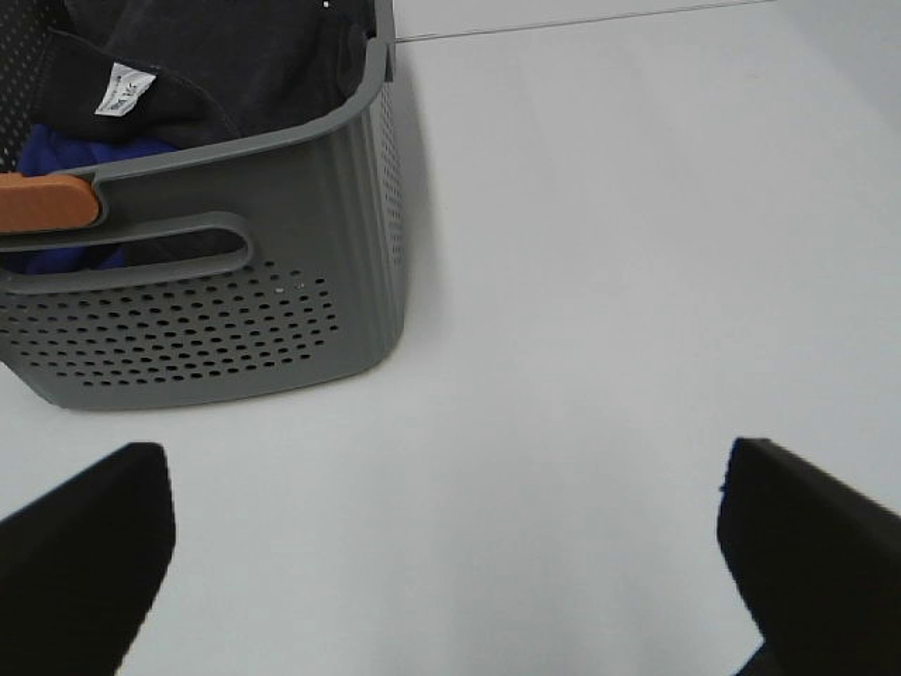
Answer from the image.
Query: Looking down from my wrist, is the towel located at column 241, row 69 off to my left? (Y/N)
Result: Y
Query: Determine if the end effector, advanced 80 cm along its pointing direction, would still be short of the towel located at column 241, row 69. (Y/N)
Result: N
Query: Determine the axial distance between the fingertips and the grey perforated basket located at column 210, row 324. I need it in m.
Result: It's 0.236 m.
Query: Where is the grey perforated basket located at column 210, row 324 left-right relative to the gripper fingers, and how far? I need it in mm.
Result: That's 120 mm to the left.
